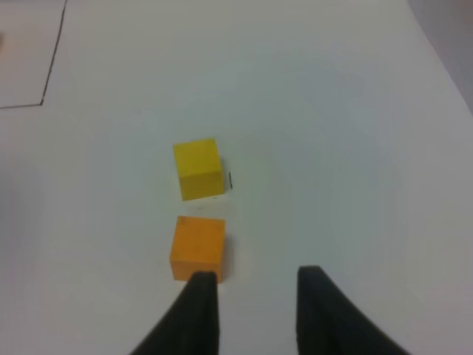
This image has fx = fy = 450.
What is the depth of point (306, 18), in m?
0.631
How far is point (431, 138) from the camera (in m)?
0.491
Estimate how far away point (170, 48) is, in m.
0.581
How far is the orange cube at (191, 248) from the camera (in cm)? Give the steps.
Actual size ≈ 4.3 cm
Edges: (171, 247), (224, 251)
Size in pixels = sqrt((224 - 171)^2 + (251 - 247)^2) = 53 px
Depth = focal length * actual size / size in pixels = 450 * 4.3 / 53 = 36.5 cm
